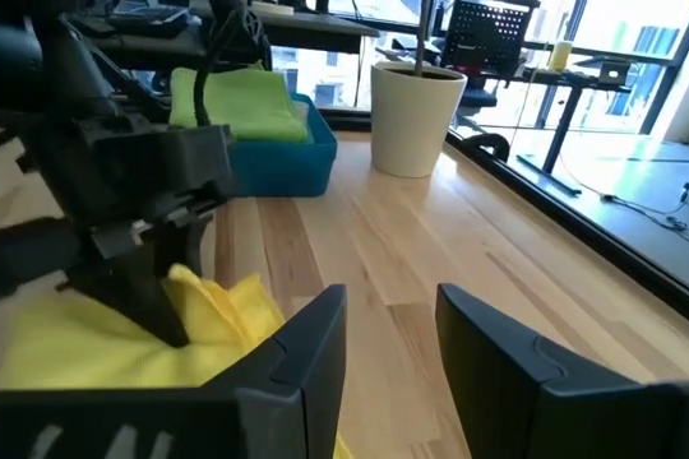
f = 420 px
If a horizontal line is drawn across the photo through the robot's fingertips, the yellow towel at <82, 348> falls below it.
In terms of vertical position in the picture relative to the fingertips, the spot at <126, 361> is further down.
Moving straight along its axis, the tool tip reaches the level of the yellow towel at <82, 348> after 4 inches.
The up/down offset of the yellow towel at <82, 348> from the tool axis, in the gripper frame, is 4 inches down.
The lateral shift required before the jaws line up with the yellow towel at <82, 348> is 7 inches to the left.
